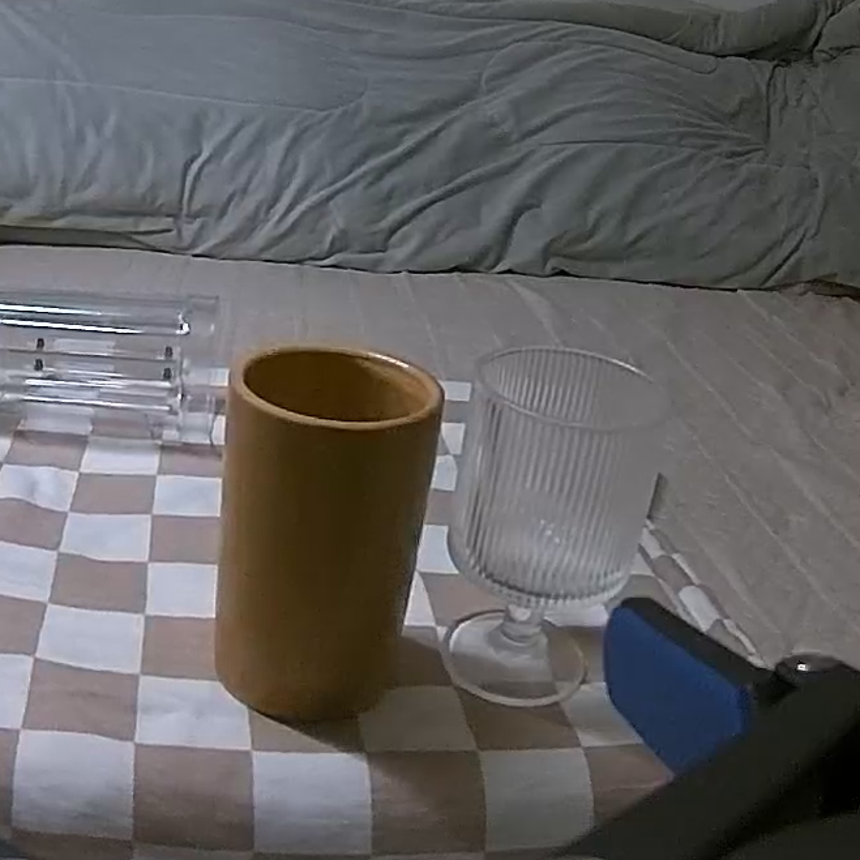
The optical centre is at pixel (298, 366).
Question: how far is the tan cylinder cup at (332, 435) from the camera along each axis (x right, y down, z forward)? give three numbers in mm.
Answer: 9, 21, 291

